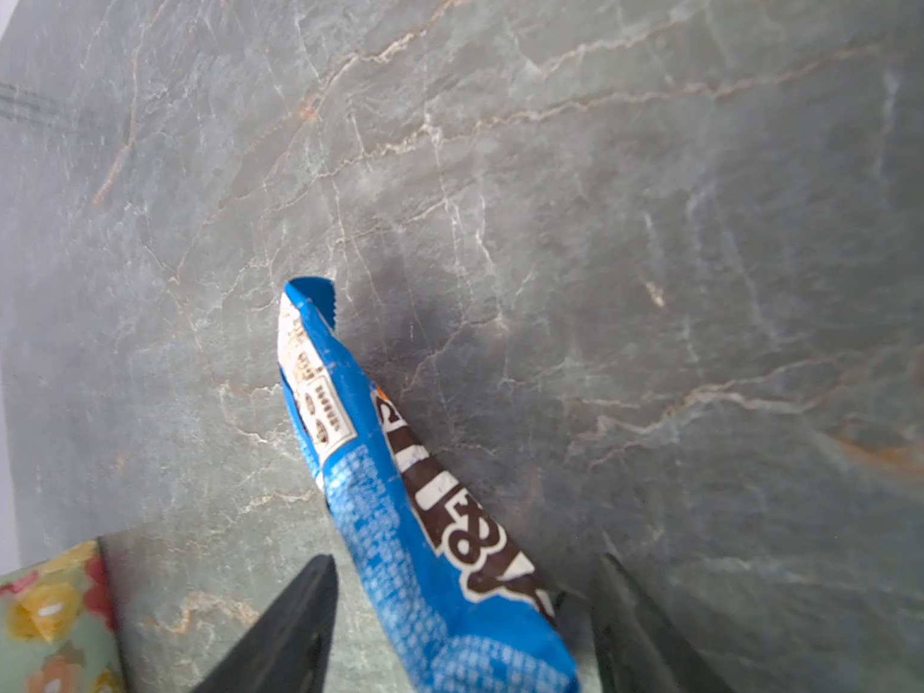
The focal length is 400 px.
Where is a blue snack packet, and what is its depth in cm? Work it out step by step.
Position in the image: (397, 498)
Opposite edges: (346, 544), (463, 485)
Apparent span = √((463 - 346)² + (544 - 485)²) = 131 px
Physical span ≈ 3.0 cm
Depth = focal length × physical span / apparent span = 400 × 3.0 / 131 = 9.2 cm
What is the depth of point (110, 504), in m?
0.300
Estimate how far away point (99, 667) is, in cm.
28.2
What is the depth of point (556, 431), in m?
0.102
